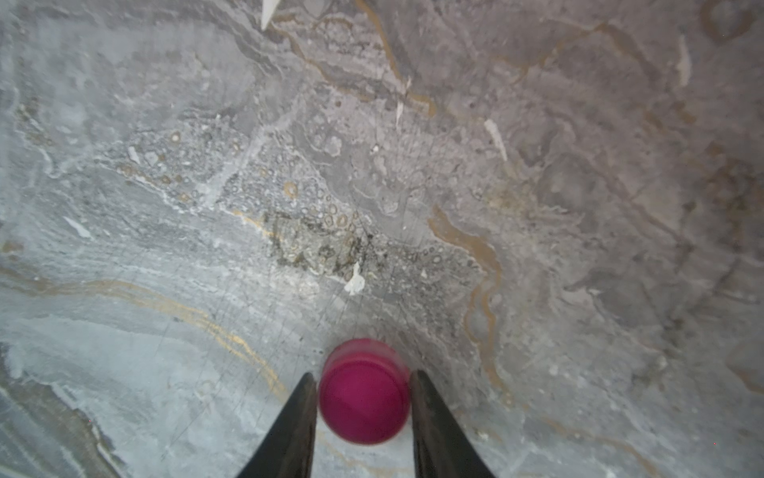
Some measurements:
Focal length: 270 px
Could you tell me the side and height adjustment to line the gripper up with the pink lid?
1 mm to the left, 11 mm up
